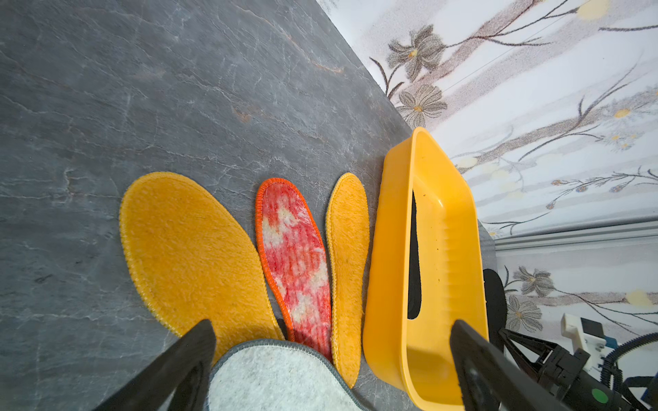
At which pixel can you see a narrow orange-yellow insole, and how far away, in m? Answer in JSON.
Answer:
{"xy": [348, 248], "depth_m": 0.284}

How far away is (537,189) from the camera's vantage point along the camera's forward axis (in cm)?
61.6

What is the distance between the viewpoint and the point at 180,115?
194mm

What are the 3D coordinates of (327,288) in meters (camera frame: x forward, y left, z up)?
(0.248, 0.008, -0.087)

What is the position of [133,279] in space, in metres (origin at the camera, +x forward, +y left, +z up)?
(0.150, 0.132, -0.047)

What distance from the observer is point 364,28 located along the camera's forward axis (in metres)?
0.414

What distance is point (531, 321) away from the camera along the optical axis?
663mm

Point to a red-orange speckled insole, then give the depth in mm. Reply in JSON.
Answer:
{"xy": [295, 256], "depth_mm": 234}

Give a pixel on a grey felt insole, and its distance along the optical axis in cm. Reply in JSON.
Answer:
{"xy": [278, 377], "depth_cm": 18.2}

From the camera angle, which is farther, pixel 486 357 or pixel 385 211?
pixel 385 211

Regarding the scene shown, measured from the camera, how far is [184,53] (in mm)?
208

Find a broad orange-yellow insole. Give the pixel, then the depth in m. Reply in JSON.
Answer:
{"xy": [192, 248], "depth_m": 0.174}

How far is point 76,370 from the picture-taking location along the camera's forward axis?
0.128m

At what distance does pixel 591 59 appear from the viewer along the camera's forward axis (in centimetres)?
38.0

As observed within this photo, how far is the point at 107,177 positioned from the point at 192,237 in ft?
0.209

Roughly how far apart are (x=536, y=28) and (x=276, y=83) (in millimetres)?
422

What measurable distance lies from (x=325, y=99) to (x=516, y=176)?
55.9cm

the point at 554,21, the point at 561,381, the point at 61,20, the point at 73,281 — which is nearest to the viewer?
the point at 73,281

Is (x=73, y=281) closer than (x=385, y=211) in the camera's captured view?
Yes

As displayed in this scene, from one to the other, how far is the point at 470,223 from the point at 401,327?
311 mm

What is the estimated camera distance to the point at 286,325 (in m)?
0.213
